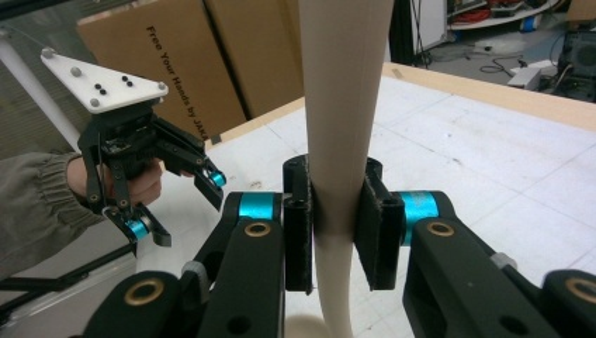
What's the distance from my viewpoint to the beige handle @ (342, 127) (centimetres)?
7 cm
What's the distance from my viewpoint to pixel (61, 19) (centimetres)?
191 cm
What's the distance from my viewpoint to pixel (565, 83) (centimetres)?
137 cm
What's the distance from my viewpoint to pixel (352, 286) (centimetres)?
25 cm
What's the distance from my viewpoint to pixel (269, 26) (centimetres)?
177 cm
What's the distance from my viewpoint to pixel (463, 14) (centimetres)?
255 cm
